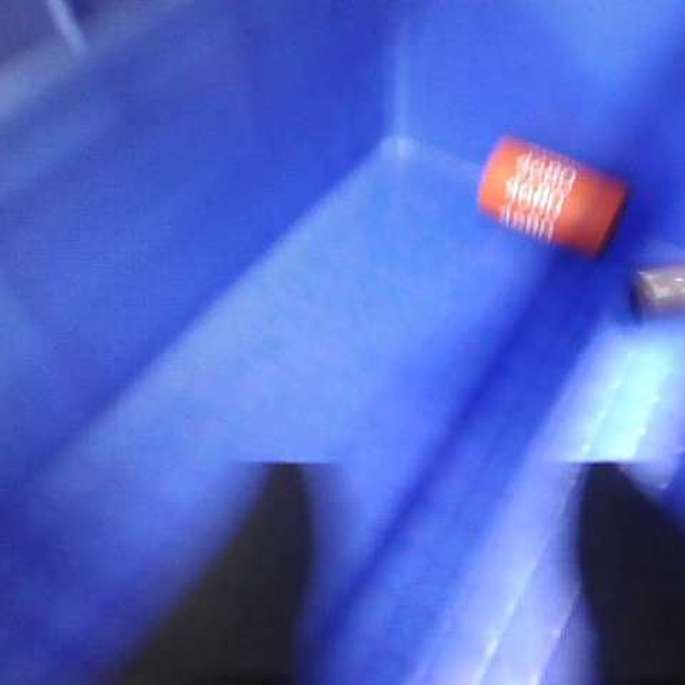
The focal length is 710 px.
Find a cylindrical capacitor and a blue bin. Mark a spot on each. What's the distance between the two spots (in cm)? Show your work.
Cylindrical capacitor: pixel (554, 193), depth ≈ 41.5 cm
Blue bin: pixel (204, 259), depth ≈ 33.4 cm
Gap across the image ≈ 18.3 cm
Depth gap = 41.5 − 33.4 = 8.1 cm
Straight-line distance = √(gap across the image² + depth gap²) = √(18.3² + 8.1²) = 20.0 cm
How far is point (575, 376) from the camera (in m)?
0.39
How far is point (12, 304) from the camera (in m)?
0.25
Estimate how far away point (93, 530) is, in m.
0.31
